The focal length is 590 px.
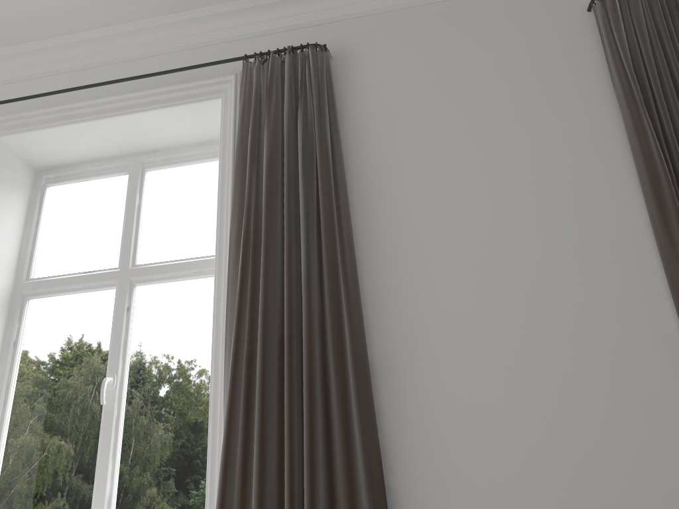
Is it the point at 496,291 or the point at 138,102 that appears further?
the point at 138,102

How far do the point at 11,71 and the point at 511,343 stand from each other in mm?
2605

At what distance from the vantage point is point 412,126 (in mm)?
2284

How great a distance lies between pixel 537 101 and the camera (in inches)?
87.4

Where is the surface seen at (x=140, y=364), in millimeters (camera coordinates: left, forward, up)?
(846, 2504, -470)

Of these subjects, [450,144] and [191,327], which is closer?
[450,144]

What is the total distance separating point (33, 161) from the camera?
2.94 m

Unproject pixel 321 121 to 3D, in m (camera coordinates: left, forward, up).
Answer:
(0.07, 2.25, 0.51)

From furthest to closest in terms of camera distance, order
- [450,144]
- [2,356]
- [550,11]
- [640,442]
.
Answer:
1. [2,356]
2. [550,11]
3. [450,144]
4. [640,442]

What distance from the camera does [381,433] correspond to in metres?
1.86

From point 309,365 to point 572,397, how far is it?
0.81 metres

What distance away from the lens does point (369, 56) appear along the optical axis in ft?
8.08

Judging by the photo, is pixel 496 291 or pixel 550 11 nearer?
pixel 496 291

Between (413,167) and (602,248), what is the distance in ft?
2.36

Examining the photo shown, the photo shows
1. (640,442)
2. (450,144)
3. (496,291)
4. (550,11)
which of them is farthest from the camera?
(550,11)

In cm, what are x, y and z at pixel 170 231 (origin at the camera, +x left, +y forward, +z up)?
(79, 274, 11)

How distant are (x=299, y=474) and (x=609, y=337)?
104 cm

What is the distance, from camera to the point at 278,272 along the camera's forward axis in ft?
6.66

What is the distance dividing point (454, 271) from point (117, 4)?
1895 millimetres

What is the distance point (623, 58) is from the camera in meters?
2.12

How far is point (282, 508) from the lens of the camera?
172 cm

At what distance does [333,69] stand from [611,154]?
1141mm

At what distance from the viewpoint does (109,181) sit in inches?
115
